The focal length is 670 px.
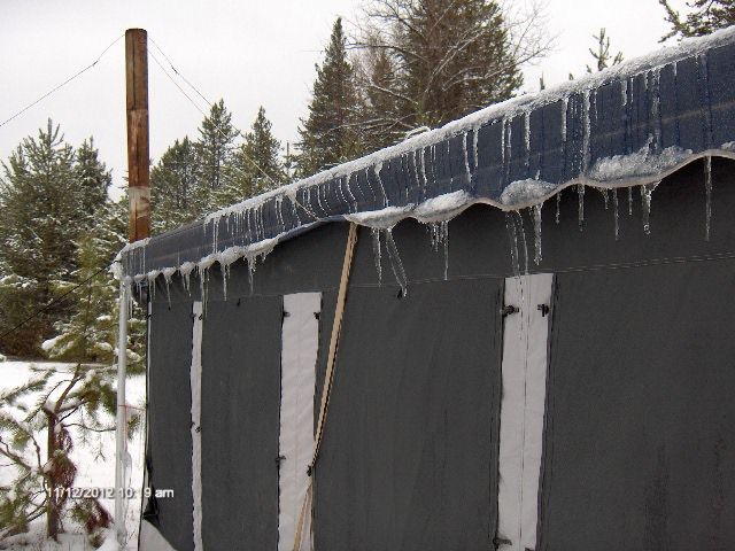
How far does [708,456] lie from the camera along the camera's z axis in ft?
5.27

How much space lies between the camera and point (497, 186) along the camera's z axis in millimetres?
2039

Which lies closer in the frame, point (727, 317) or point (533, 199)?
point (727, 317)

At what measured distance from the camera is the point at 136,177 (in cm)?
612

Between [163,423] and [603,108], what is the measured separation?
4.63m

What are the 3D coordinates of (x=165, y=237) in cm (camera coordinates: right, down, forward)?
(-142, -27, 473)

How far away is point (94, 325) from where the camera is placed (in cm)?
937

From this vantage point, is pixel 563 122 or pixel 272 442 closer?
pixel 563 122

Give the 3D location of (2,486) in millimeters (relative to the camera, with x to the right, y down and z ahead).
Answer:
(-3314, 1915, 6109)

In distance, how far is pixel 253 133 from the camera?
2827 cm

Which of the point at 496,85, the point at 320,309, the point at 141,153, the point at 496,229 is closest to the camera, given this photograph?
the point at 496,229

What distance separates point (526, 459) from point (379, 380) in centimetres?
83

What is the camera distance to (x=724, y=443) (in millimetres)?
1570

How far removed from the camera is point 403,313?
107 inches

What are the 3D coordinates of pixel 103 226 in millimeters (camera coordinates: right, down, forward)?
(-8272, -1532, 21094)

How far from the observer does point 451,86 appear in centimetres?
1564

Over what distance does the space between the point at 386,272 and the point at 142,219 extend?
12.5 ft

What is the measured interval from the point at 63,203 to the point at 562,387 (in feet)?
71.6

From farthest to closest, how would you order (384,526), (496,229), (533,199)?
(384,526) → (496,229) → (533,199)

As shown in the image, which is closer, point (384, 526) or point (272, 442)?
point (384, 526)

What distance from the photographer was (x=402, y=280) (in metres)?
2.71

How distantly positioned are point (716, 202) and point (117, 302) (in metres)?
11.4

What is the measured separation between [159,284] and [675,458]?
4.80 m
